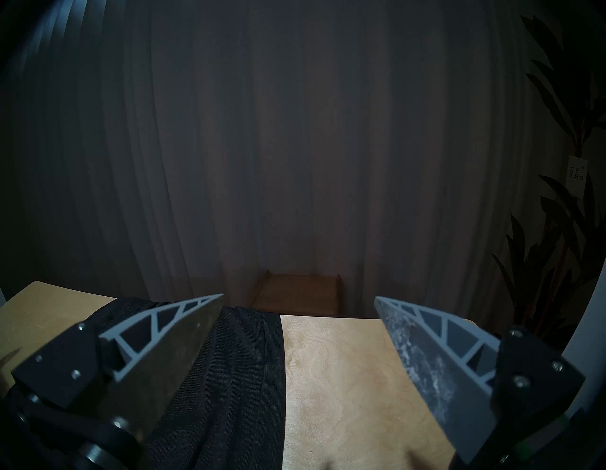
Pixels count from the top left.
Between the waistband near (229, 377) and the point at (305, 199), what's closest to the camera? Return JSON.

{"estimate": "waistband near (229, 377)"}

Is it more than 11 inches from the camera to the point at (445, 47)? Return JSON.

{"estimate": true}

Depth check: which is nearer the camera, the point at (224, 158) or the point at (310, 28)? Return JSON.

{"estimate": "point at (310, 28)"}

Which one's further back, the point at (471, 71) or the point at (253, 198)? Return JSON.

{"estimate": "point at (253, 198)"}

